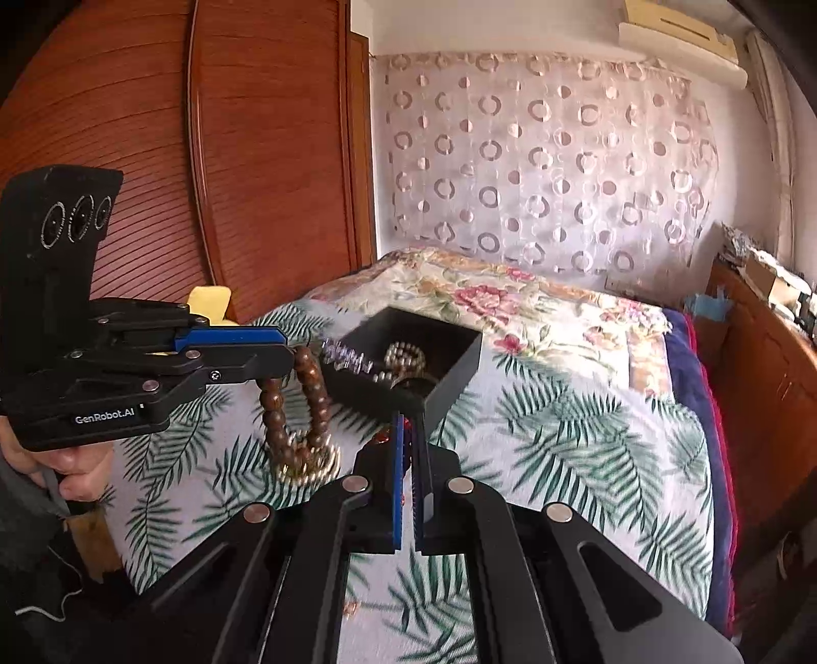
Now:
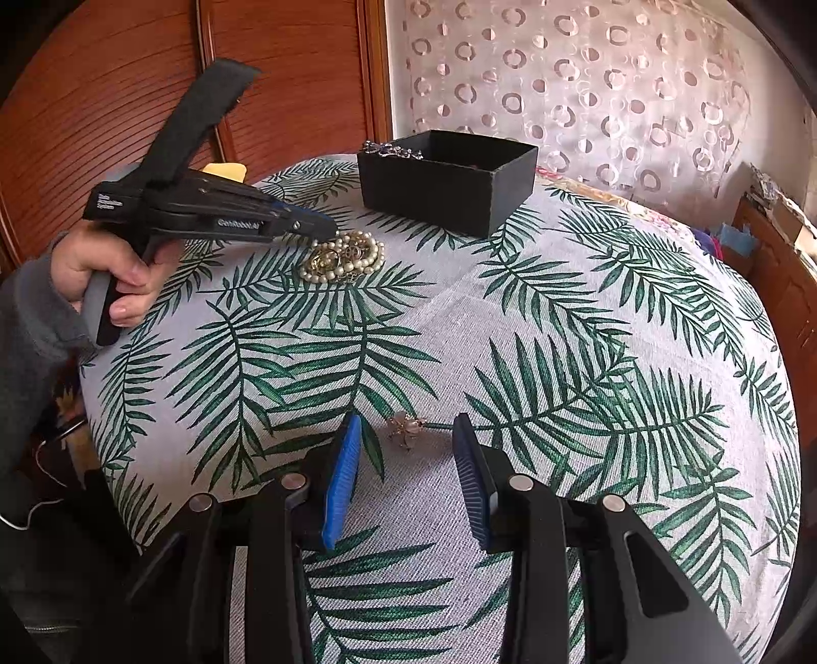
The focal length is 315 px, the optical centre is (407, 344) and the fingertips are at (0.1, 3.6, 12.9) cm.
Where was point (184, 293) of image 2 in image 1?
[184, 464]
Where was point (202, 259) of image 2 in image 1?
[195, 430]
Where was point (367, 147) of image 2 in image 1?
[325, 352]
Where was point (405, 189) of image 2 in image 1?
[357, 395]
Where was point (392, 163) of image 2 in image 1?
[344, 376]
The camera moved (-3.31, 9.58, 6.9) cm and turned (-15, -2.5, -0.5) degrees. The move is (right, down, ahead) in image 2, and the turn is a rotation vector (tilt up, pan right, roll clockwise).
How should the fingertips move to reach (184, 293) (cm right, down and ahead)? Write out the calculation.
In image 1: (184, 464)
Lens distortion: too large to triangulate
Estimated depth ~ 21.5 cm
Right of the camera ~ -18.9 cm
Down from the camera ~ -4.3 cm
From the fingertips = (right, down, depth) - fingertips = (-18.9, -4.3, 21.5) - (0.1, 3.6, 12.9) = (-19.0, -7.9, 8.6) cm
Would closing now pinch that exact spot? no
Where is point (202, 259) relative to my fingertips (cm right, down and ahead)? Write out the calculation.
In image 1: (195, 430)
Lens distortion: too large to triangulate
Estimated depth ~ 25.1 cm
Right of the camera ~ -19.9 cm
Down from the camera ~ -8.3 cm
From the fingertips = (right, down, depth) - fingertips = (-19.9, -8.3, 25.1) - (0.1, 3.6, 12.9) = (-20.0, -11.9, 12.2) cm
Would closing now pinch that exact spot? no
